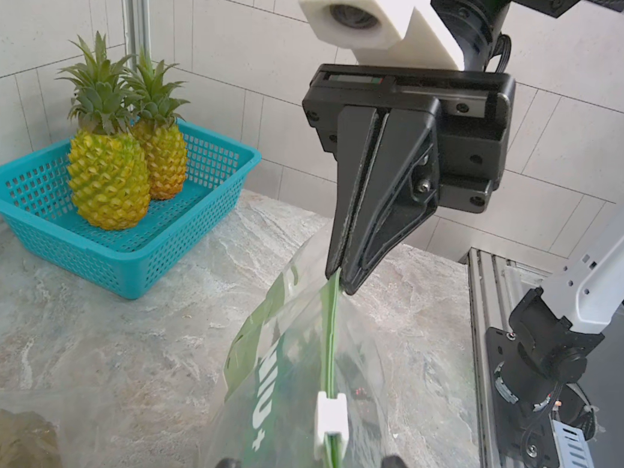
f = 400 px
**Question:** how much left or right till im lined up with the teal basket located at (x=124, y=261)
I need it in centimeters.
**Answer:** left by 21.3

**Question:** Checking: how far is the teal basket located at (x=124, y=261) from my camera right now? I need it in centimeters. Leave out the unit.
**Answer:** 45.1

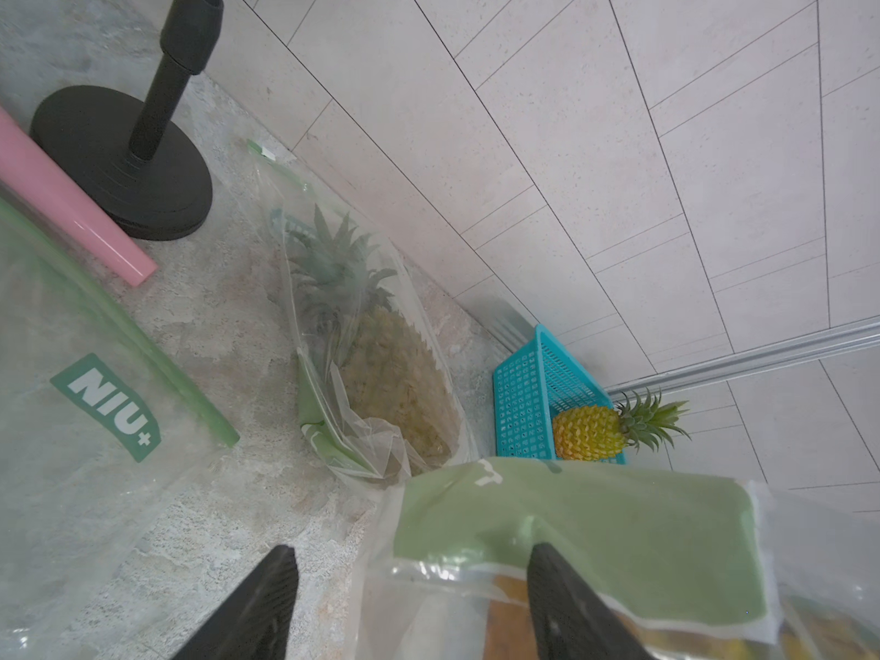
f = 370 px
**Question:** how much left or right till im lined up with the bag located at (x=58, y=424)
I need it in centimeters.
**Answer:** left by 20.6

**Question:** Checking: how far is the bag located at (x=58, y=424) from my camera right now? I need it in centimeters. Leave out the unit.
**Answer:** 21.2

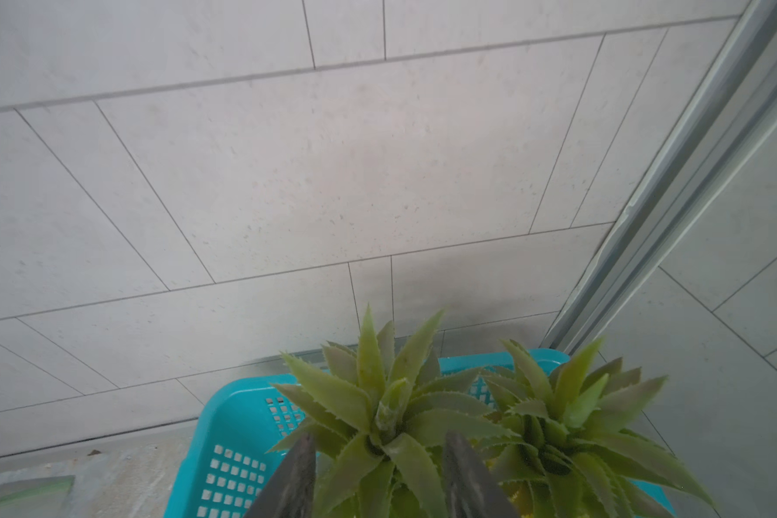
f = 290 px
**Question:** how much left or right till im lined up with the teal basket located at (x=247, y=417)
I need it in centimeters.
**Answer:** left by 13.1

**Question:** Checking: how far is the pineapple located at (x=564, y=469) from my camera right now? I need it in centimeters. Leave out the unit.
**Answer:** 15.4

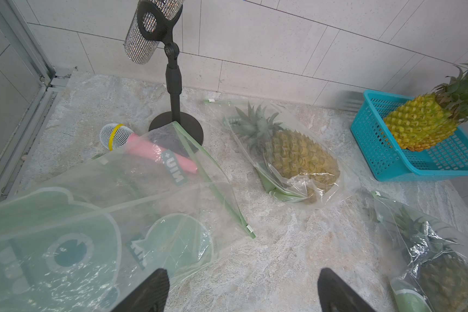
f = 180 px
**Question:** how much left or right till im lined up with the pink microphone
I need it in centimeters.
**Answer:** left by 21.8

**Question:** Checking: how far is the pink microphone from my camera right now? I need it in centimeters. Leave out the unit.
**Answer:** 31.1

